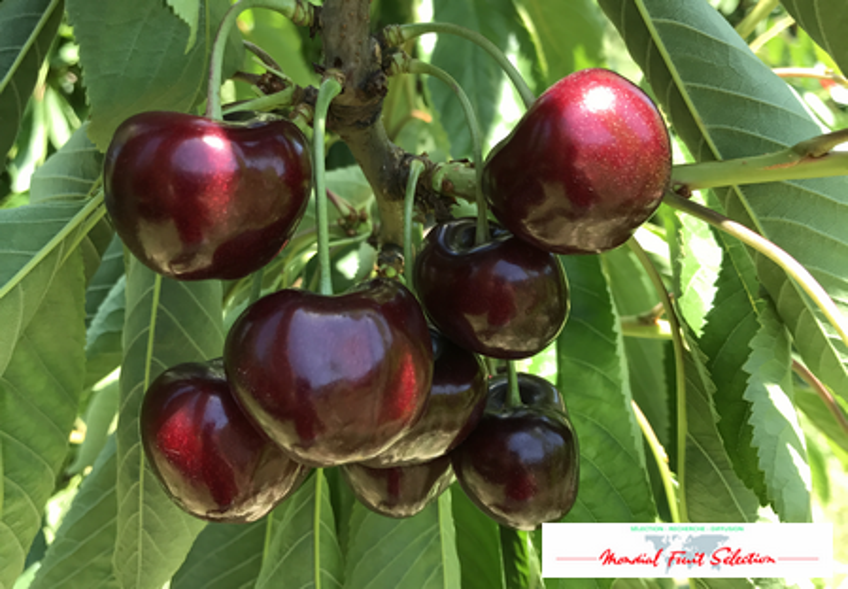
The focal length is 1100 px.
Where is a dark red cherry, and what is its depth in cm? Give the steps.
Location: (333, 370)
Edge pixels: (227, 374), (431, 365)
Size in pixels = √((431 − 227)² + (374 − 365)²) = 204 px
Physical size ≈ 2.8 cm
Distance from the camera = focal length × physical size / size in pixels = 1100 × 2.8 / 204 = 15.1 cm
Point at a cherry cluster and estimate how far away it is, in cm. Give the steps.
Location: (382, 331)
Edge pixels: (150, 387), (654, 206)
Size in pixels = √((654 − 150)² + (387 − 206)²) = 536 px
Physical size ≈ 7.5 cm
Distance from the camera = focal length × physical size / size in pixels = 1100 × 7.5 / 536 = 15.4 cm
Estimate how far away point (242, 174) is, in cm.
14.9
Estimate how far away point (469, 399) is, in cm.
16.7
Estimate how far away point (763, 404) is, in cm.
20.0
